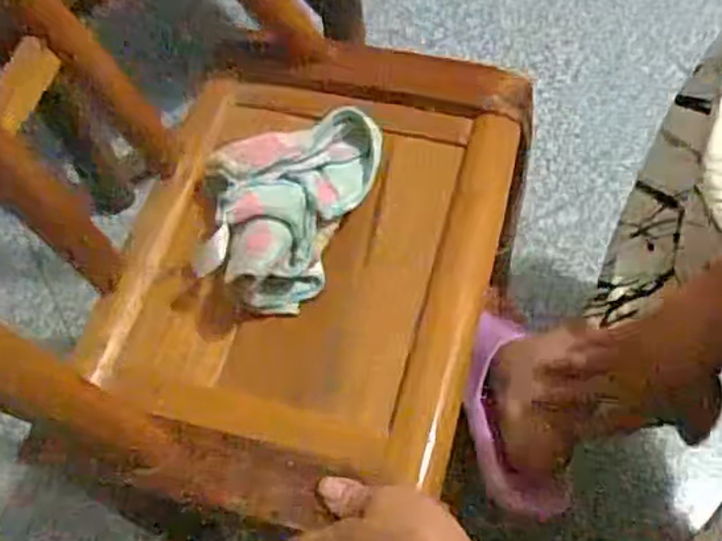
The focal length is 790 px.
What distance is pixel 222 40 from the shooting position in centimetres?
61.2

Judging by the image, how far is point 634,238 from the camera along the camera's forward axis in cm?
55.5

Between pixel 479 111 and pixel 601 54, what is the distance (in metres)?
0.541

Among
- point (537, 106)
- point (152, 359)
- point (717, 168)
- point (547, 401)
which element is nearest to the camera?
point (717, 168)

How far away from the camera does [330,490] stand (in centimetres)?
45.0

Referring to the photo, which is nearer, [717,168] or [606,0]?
[717,168]

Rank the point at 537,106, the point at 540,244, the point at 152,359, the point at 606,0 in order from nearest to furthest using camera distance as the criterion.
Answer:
the point at 152,359 → the point at 540,244 → the point at 537,106 → the point at 606,0

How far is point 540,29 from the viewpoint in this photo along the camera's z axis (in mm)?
1071

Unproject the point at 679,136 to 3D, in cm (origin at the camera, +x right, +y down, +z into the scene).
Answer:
(21.6, -9.1, 52.7)

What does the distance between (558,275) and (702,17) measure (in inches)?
18.96

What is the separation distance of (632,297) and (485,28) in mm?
631

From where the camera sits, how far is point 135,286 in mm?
547

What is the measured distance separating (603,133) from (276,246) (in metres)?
0.595

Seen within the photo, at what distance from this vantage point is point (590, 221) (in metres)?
0.886

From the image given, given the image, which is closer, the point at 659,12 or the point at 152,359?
the point at 152,359

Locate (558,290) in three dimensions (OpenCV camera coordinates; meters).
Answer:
(0.213, 0.022, 0.840)

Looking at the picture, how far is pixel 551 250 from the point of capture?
2.857 feet

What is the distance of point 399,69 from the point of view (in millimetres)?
608

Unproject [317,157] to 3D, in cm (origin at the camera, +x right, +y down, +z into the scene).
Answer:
(-3.0, -7.7, 54.3)

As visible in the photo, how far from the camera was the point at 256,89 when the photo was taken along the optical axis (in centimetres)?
61.3

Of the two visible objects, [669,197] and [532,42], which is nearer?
[669,197]

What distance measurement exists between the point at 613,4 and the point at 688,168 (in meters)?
0.653

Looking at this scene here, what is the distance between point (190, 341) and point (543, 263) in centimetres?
45.5
